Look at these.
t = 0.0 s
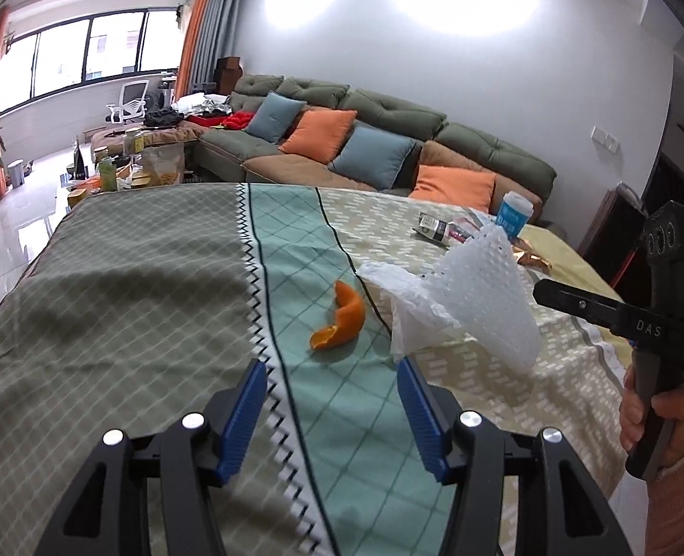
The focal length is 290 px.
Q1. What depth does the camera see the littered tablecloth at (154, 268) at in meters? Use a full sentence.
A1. The littered tablecloth at (154, 268) has a depth from the camera of 0.173 m.

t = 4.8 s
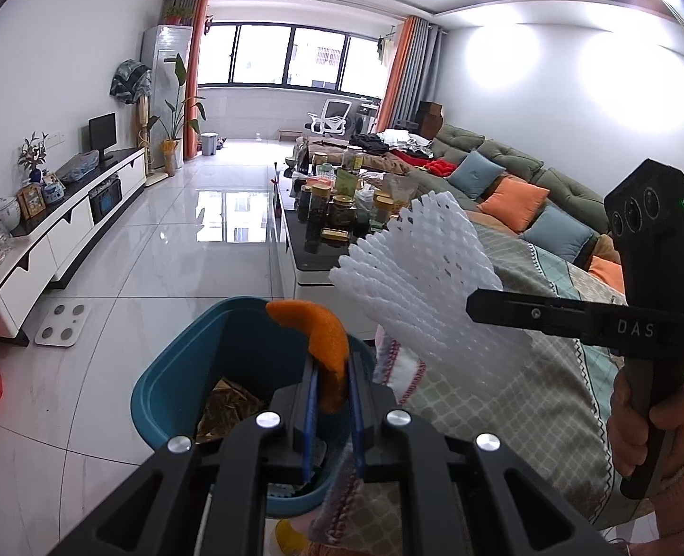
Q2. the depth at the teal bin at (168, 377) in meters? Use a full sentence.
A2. The camera's distance to the teal bin at (168, 377) comes out to 0.230 m.

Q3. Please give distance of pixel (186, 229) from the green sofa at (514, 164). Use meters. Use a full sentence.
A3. The 3D distance between pixel (186, 229) and the green sofa at (514, 164) comes to 2.459 m.

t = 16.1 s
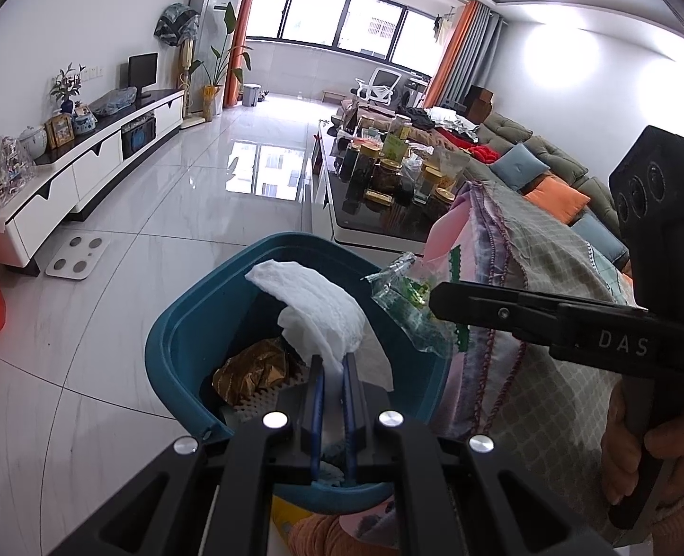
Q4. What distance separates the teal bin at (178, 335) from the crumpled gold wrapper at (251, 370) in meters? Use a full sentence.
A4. As the crow flies, the teal bin at (178, 335) to the crumpled gold wrapper at (251, 370) is 0.133 m.

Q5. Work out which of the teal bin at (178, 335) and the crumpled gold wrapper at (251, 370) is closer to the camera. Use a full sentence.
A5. Of the two, the teal bin at (178, 335) and the crumpled gold wrapper at (251, 370), the one nearest the camera is the teal bin.

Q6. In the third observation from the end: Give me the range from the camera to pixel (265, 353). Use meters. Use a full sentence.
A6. The camera sees pixel (265, 353) at a depth of 0.166 m.

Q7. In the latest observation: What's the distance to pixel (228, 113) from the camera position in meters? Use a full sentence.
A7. The camera's distance to pixel (228, 113) comes out to 2.706 m.

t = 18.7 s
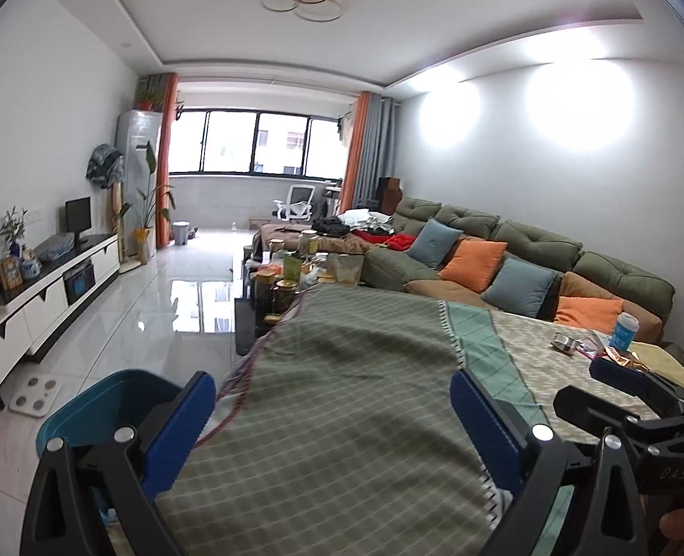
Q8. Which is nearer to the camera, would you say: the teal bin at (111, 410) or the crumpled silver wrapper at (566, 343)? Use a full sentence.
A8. Weighing the teal bin at (111, 410) against the crumpled silver wrapper at (566, 343) for camera distance, the nearer is the teal bin.

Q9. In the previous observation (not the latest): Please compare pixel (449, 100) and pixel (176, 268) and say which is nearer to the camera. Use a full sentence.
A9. In the depth comparison of pixel (449, 100) and pixel (176, 268), the closer one is pixel (176, 268).

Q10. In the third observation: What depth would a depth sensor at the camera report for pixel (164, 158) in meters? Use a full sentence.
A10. Along the camera's viewing axis, pixel (164, 158) is 1.689 m out.

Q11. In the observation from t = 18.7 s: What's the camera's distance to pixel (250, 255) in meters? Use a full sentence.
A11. The range from the camera to pixel (250, 255) is 1.702 m.

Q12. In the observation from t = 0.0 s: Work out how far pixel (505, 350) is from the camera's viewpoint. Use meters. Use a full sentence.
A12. As far as I can tell, pixel (505, 350) is 0.186 m from the camera.

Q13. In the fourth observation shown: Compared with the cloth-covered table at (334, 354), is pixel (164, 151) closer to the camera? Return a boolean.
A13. False

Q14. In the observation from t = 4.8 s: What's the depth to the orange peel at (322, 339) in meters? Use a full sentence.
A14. The range from the camera to the orange peel at (322, 339) is 0.119 m.

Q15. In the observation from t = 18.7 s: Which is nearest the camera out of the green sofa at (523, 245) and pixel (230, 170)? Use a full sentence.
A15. The nearer to the camera, of the green sofa at (523, 245) and pixel (230, 170), is the green sofa at (523, 245).

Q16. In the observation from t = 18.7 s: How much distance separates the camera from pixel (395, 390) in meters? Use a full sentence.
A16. Pixel (395, 390) is at a depth of 0.254 m.

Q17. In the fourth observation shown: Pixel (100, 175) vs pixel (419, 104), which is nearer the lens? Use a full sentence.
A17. Weighing pixel (100, 175) against pixel (419, 104) for camera distance, the nearer is pixel (100, 175).

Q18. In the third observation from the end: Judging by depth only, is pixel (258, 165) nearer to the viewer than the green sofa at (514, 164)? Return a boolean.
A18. False

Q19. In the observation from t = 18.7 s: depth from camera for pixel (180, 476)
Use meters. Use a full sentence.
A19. Relative to the camera, pixel (180, 476) sits at a depth of 0.130 m.

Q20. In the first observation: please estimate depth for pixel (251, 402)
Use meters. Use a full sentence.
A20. The estimated depth of pixel (251, 402) from the camera is 0.091 m.

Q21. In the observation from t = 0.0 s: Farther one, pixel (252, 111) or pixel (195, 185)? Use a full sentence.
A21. Of the two, pixel (252, 111) and pixel (195, 185), the farther is pixel (252, 111).

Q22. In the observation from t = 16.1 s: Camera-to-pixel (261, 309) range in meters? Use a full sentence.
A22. From where the picture was taken, pixel (261, 309) is about 0.291 m away.

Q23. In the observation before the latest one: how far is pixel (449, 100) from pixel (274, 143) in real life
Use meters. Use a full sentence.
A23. The 3D distance between pixel (274, 143) and pixel (449, 100) comes to 2.227 m.

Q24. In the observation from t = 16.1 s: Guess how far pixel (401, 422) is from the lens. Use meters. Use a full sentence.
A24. The distance from the camera to pixel (401, 422) is 0.077 m.

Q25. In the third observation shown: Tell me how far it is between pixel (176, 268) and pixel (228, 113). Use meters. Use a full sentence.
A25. The actual distance between pixel (176, 268) and pixel (228, 113) is close to 2.518 m.

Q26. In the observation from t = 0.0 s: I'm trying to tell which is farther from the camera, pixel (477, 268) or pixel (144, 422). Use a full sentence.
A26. Of the pair pixel (477, 268) and pixel (144, 422), the one farther out is pixel (477, 268).

